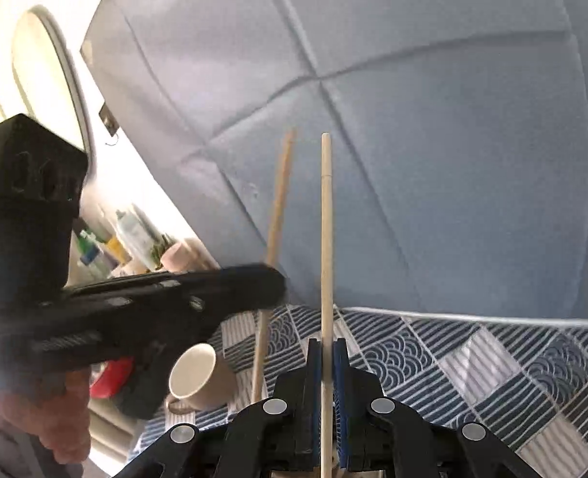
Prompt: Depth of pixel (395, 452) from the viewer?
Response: 5.3 cm

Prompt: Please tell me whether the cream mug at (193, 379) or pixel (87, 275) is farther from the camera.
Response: pixel (87, 275)

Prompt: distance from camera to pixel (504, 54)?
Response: 13.6 cm

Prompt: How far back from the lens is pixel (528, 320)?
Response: 26.8 cm

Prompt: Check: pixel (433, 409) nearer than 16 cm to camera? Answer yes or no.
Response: no

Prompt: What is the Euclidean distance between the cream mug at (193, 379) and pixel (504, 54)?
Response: 54.6 cm

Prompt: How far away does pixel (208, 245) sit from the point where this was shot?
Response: 55.5 cm

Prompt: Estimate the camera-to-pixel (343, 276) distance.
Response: 40.1 cm

